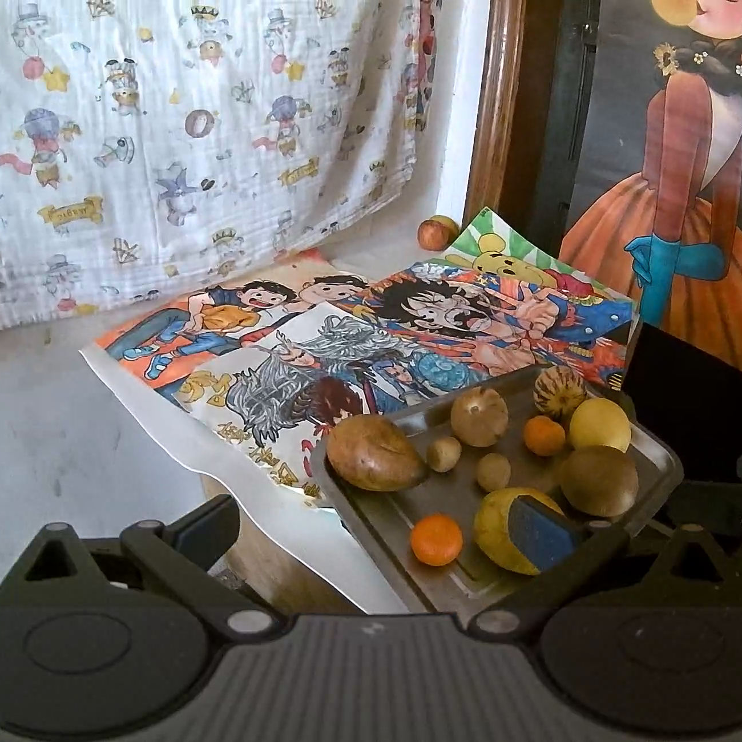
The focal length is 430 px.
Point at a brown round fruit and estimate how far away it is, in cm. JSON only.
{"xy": [369, 452], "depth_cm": 27.6}
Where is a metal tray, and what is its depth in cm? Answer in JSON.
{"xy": [463, 588], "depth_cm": 24.4}
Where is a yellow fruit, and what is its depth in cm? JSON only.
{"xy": [597, 423], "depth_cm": 31.9}
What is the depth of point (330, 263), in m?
0.67
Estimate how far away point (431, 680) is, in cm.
4.7
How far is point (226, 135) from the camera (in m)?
0.40
